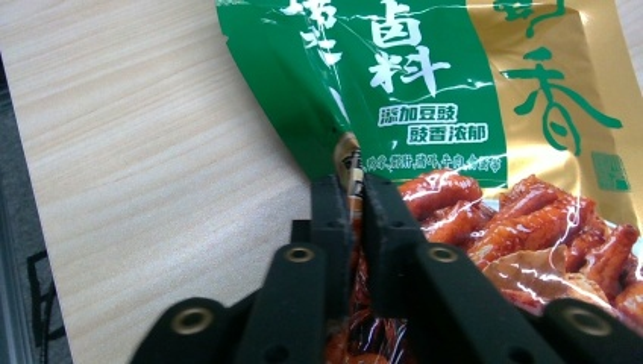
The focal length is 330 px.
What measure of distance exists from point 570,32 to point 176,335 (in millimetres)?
181

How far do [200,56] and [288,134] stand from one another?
2.68 inches

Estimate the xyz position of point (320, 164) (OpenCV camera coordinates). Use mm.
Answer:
(0, -6, 108)

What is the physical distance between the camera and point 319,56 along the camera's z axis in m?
0.117

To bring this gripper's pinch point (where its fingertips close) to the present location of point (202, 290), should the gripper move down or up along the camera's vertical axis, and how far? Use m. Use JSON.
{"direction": "down", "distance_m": 0.029}

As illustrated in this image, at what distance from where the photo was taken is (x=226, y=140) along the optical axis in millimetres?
133

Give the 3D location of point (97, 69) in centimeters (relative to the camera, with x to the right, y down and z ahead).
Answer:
(-10.2, -5.1, 14.8)

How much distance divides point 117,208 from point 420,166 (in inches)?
4.39

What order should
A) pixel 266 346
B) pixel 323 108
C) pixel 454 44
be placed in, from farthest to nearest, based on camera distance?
pixel 454 44 > pixel 323 108 > pixel 266 346

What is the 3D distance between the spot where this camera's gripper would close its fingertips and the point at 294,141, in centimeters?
2.8

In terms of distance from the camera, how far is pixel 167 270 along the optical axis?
0.114m

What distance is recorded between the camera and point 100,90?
144mm

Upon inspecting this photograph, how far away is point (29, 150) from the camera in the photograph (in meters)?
0.133

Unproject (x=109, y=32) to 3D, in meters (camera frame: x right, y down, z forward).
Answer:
(-0.101, -0.072, 0.156)

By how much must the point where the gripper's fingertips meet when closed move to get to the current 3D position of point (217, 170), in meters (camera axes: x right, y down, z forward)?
(-0.050, -0.012, 0.014)

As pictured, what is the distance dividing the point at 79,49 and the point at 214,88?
0.071m

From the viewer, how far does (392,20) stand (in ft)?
0.414

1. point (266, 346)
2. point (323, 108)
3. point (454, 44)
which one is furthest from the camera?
point (454, 44)

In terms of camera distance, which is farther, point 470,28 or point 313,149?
point 470,28

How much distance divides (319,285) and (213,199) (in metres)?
0.075

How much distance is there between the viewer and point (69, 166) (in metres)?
0.130

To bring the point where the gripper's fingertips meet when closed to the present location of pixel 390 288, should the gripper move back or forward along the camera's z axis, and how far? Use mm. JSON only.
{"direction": "back", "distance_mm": 36}

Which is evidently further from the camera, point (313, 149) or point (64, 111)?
point (64, 111)

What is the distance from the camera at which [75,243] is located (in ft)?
0.390

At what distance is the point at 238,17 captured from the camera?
0.122 metres

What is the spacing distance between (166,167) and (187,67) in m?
0.049
